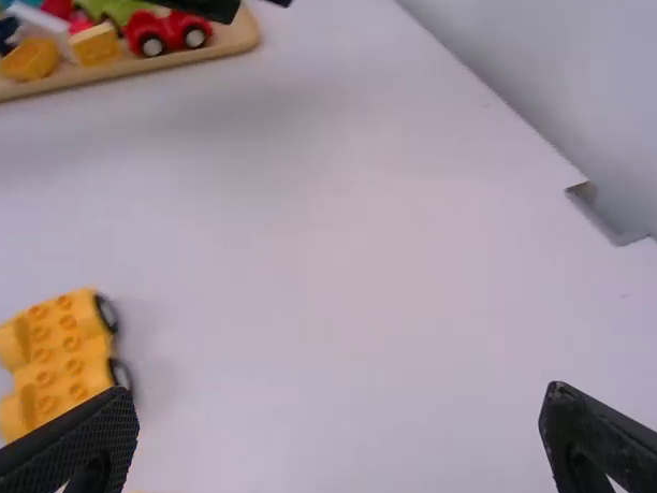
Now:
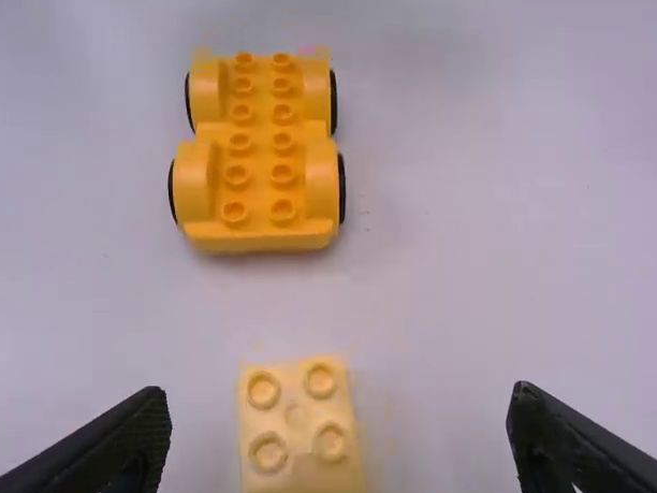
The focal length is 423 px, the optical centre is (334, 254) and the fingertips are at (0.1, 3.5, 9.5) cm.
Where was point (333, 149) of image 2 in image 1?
[104, 358]
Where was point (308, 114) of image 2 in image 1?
[88, 336]
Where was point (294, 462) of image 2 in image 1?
out of view
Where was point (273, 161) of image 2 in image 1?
[69, 382]
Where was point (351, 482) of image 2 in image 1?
out of view
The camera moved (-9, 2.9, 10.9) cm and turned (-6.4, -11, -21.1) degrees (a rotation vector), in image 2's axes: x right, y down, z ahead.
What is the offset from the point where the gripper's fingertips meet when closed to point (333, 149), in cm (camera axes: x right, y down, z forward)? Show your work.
Match in image 1: (104, 358)
Lens distortion: small
Without the rotation = (104, 358) rotated by (6.4, 11, 21.1) degrees = (189, 237)
Disparity in x = 189 − 333 = -144 px
Pixels from centre = 189 − 334 = -145 px
Depth = (focal length × move right − pixels from centre × move ahead) / disparity = (423 × (-9) − (-145) × 10.9) / (-144) = (-3807 − (-1580.5)) / (-144) = -2226.5 / (-144) = 15.5 cm
Right of the camera = (x − centre x) × depth / focal length = (333 − 334) × 15.5 / 423 = 0.0 cm
Down from the camera = (y − centre y) × depth / focal length = (149 − 254) × 15.5 / 423 = -3.8 cm
Offset = (right, down, depth) − fingertips = (0.0, -3.8, 15.5) − (0.1, 3.5, 9.5) = (-0.1, -7.3, 6.0) cm
Is that point where the fingertips would close? no
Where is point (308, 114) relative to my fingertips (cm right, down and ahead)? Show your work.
Match in image 1: (88, 336)
Lens distortion: small
Without the rotation = (88, 336) rotated by (6.4, 11, 21.1) degrees = (183, 213)
Disparity in x = 183 − 308 = -125 px
Pixels from centre = 183 − 334 = -151 px
Depth = (focal length × move right − pixels from centre × move ahead) / disparity = (423 × (-9) − (-151) × 10.9) / (-125) = (-3807 − (-1645.9)) / (-125) = -2161.1 / (-125) = 17.3 cm
Right of the camera = (x − centre x) × depth / focal length = (308 − 334) × 17.3 / 423 = -1.1 cm
Down from the camera = (y − centre y) × depth / focal length = (114 − 254) × 17.3 / 423 = -5.7 cm
Offset = (right, down, depth) − fingertips = (-1.1, -5.7, 17.3) − (0.1, 3.5, 9.5) = (-1.2, -9.2, 7.8) cm
Is that point where the fingertips would close? no
